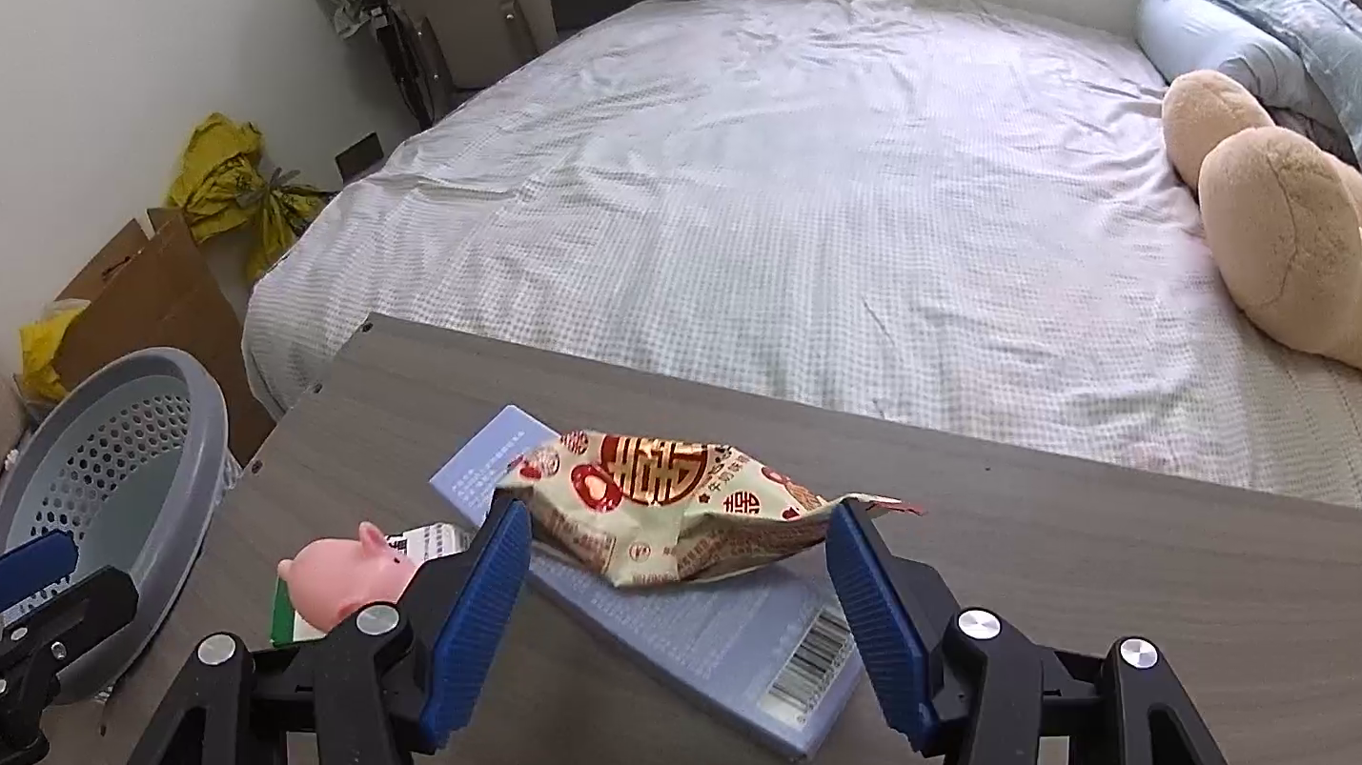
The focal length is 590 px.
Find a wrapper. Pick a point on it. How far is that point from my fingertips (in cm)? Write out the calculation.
Where the fingertips would meet: pixel (684, 519), depth: about 12.9 cm
Wrapper: pixel (680, 503), depth: about 15.0 cm
Forward = object depth - fingertip depth = 15.0 - 12.9 = 2.1 cm
Right of the fingertips: about -0.1 cm
Down from the fingertips: about 0.1 cm
Total distance = sqrt(forward^2 + right^2 + down^2) = sqrt(2.1^2 + (-0.1)^2 + 0.1^2) = 2.1 cm
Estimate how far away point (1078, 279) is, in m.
0.41
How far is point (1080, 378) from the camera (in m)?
0.34
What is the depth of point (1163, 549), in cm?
16.0
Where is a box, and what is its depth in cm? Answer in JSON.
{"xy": [680, 627], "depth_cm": 14.7}
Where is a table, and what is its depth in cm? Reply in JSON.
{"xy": [1108, 627], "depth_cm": 14.7}
